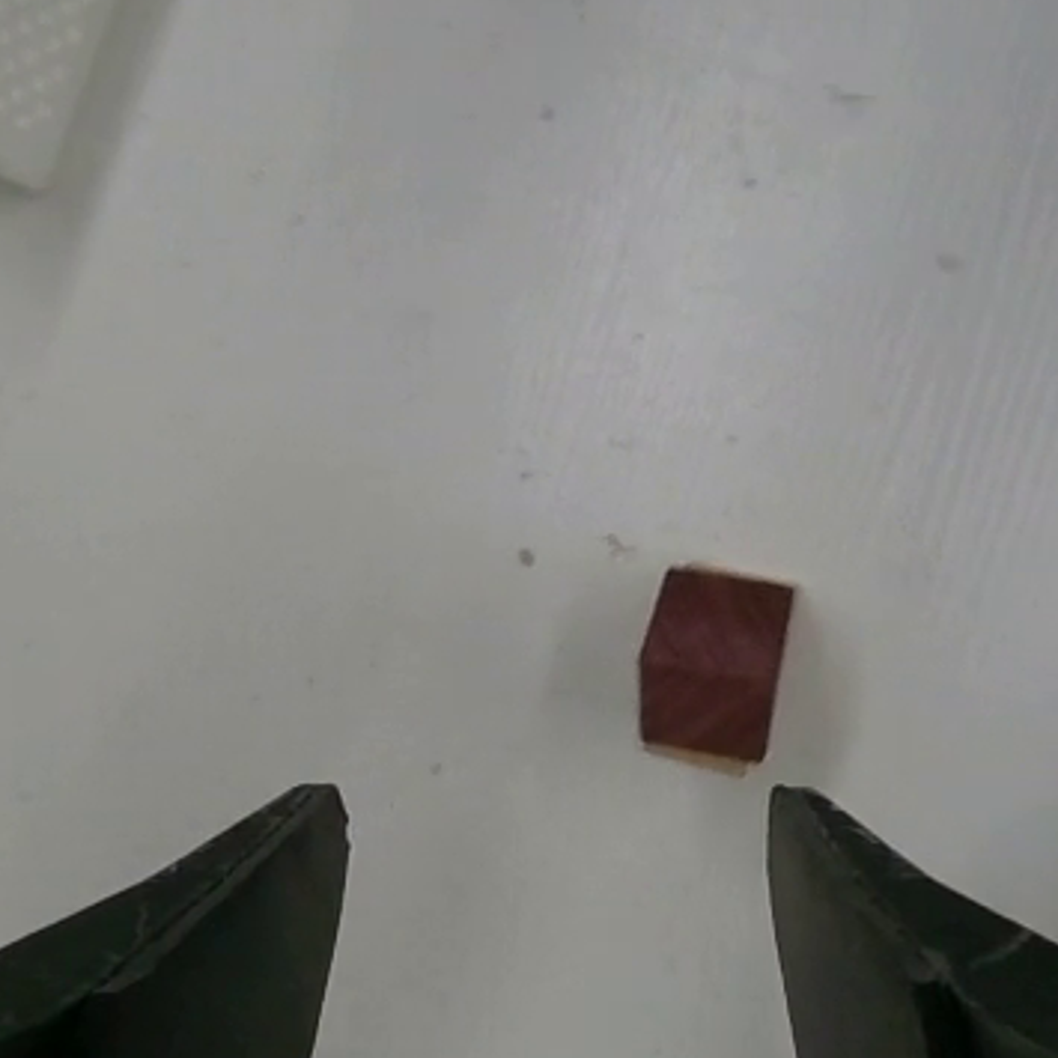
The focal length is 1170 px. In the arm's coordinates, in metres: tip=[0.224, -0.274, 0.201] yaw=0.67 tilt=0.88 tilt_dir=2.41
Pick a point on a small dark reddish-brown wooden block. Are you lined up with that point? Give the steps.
Small dark reddish-brown wooden block: at (719, 624)
Where the gripper would land, going straight down: (677, 739)
Error right in the picture ~ 0.010 m
Error up in the picture ~ 0.025 m
Picture right, in the arm's axes = (cos(yaw), sin(yaw)) = (cos(0.67), sin(0.67)) = (0.784, 0.621)
Picture up, in the arm's axes = (-sin(yaw), cos(yaw)) = (-0.621, 0.784)
Move = error right * picture right + error up * picture up = 0.010 * (0.784, 0.621) + 0.025 * (-0.621, 0.784) = (-0.008, 0.026) m
Goal = tip + move = (0.224, -0.274) + (-0.008, 0.026) = (0.216, -0.248) m
Distance to move = sqrt((-0.008)**2 + 0.026**2) = 0.027 m
Lined up (within 0.02 m)? 0.027 >= 0.02, so no
